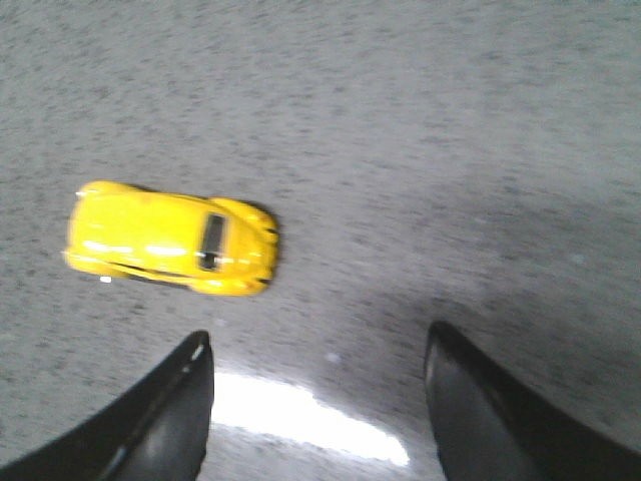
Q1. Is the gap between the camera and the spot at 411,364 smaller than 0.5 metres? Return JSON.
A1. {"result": true}

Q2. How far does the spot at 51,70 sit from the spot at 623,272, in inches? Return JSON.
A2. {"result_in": 12.8}

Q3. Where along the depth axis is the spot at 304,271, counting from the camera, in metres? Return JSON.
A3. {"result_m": 0.240}

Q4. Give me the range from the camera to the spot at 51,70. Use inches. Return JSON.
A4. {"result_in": 11.8}

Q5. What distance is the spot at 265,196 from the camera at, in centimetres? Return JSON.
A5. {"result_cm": 25.4}

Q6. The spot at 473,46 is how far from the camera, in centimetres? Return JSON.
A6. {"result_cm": 24.6}

